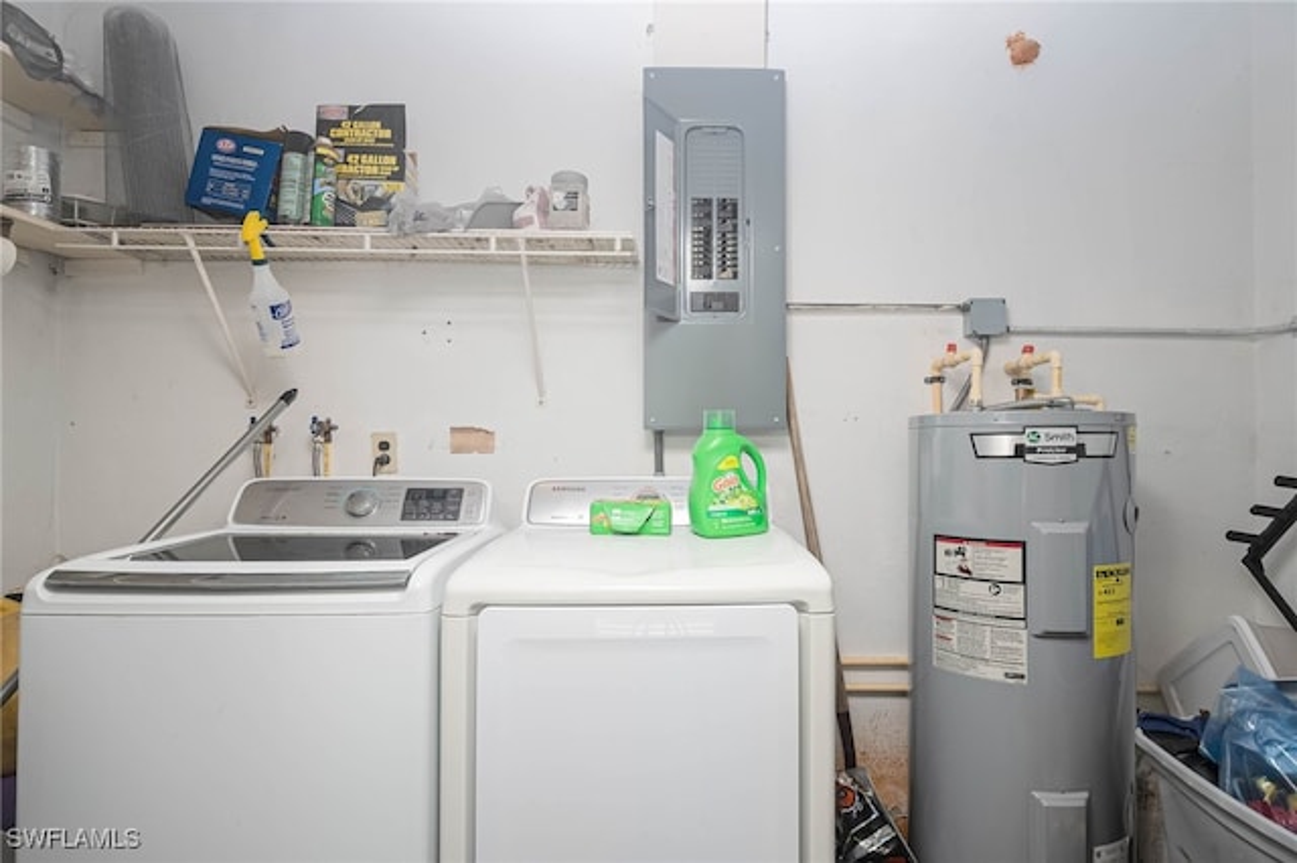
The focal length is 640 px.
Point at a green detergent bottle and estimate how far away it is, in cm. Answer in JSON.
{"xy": [726, 483], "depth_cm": 117.8}
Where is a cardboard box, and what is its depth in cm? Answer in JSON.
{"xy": [367, 159], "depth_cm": 144.0}
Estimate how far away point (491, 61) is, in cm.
153.5
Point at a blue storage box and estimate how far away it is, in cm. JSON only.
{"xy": [234, 173], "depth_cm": 137.0}
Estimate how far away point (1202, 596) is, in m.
1.528
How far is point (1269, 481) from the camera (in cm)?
149.8
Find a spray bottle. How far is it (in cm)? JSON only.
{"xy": [268, 294], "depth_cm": 133.9}
